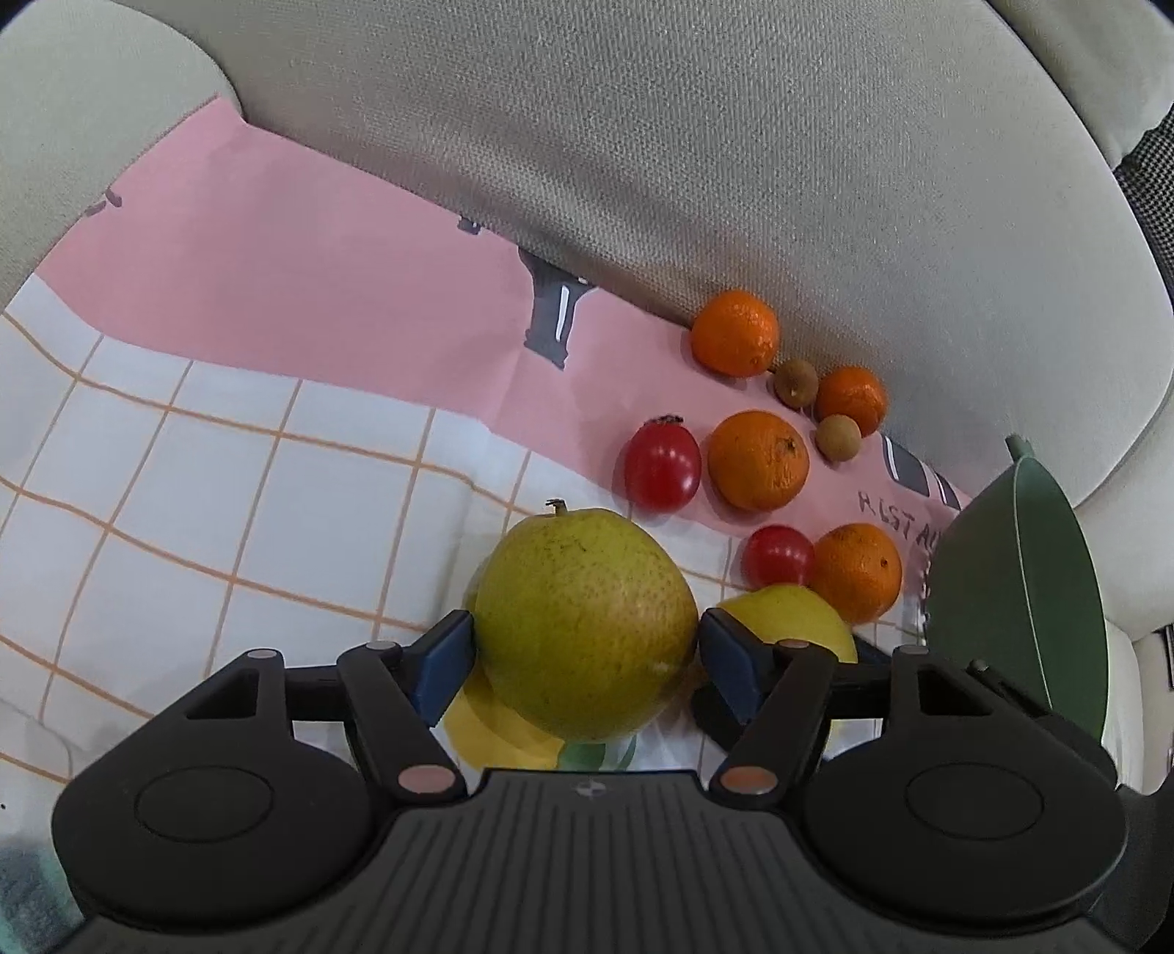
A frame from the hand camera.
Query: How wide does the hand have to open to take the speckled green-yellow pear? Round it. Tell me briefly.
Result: Probably around 6 centimeters.
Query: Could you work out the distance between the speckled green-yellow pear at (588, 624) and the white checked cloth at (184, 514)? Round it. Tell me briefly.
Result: About 11 centimeters apart.
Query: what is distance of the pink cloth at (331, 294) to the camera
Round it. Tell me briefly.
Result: 16 centimeters.
